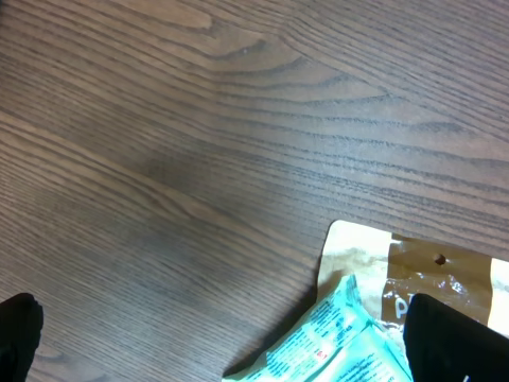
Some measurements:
Depth aside, aligning with the teal packet @ column 335, row 348 needs a move of 78 mm to the right and 117 mm down.
Along the gripper's pointing direction, the brown-and-white packet @ column 497, row 291 lies ahead of the fingertips by 112 mm.
With the gripper as reference, the brown-and-white packet @ column 497, row 291 sits to the right.
